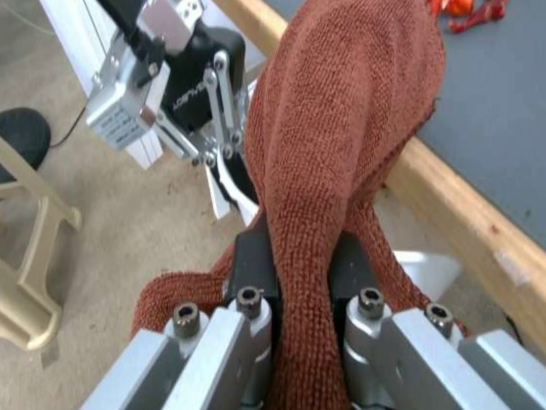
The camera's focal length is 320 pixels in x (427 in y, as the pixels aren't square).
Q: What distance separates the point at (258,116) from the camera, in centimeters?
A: 15.2 cm
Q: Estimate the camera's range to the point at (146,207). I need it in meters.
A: 1.083 m
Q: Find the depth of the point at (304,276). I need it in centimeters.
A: 9.4 cm
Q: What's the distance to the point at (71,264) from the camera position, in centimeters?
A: 104.1 cm
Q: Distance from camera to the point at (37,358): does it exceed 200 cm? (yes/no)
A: no
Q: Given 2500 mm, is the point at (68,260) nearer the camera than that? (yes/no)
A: yes
